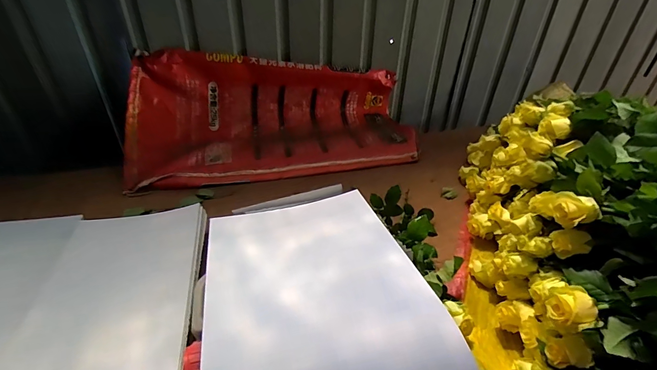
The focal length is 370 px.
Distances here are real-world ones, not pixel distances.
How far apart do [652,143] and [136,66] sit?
1.00 meters

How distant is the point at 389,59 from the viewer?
3.469 ft

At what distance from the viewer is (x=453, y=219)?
751 mm

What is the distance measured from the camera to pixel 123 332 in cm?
48.2

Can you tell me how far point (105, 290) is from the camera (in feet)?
1.71

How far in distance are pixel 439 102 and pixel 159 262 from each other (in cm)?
97.7

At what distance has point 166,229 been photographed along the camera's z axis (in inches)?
24.23

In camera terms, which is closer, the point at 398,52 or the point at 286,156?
the point at 286,156

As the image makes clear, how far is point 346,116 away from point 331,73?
0.435 ft

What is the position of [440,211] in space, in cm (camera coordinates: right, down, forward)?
(22.9, 5.5, 75.9)

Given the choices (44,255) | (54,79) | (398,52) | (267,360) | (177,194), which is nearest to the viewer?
(267,360)

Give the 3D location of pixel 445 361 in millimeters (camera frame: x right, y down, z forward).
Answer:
(93, 141, 297)

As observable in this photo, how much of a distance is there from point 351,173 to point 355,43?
394mm

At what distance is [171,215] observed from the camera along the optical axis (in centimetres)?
64.1

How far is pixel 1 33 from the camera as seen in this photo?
765mm

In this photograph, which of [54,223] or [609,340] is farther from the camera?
[54,223]

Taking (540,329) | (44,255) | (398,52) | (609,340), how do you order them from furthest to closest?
(398,52) → (44,255) → (540,329) → (609,340)

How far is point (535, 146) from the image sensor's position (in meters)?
0.55

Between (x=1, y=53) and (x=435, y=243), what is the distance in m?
0.98

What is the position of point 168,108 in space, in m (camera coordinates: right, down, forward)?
(-0.391, -0.188, 0.910)

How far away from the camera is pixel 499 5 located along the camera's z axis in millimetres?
1053

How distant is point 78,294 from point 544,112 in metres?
0.80

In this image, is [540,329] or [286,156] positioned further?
[286,156]
